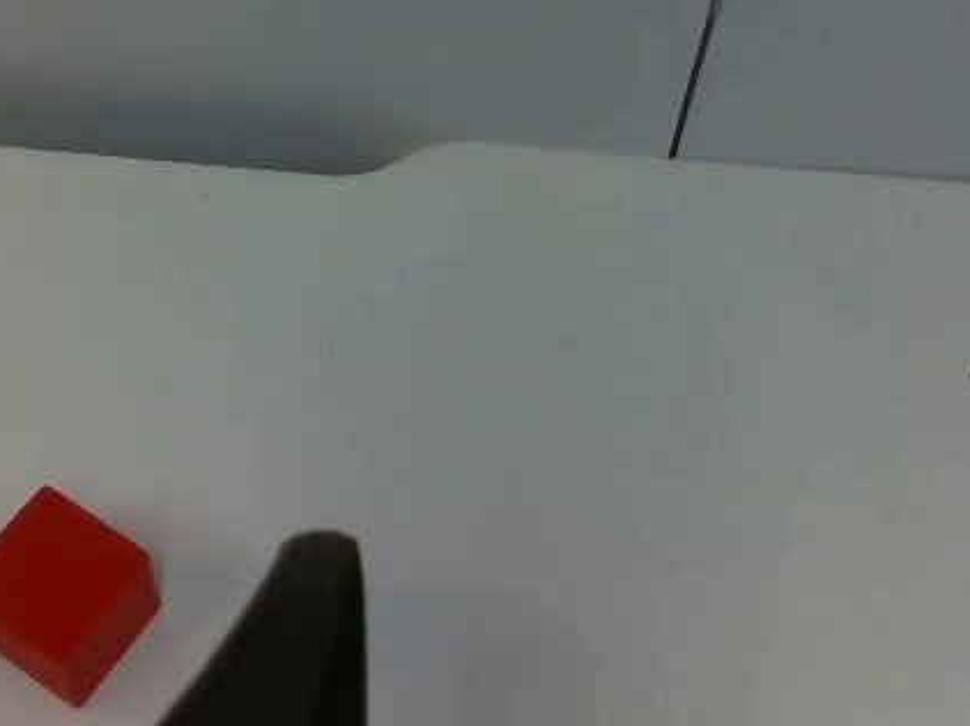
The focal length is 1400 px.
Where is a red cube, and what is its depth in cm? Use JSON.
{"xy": [58, 591], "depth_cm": 48.6}
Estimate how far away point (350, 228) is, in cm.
64.9
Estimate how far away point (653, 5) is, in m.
0.598
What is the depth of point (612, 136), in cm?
67.1
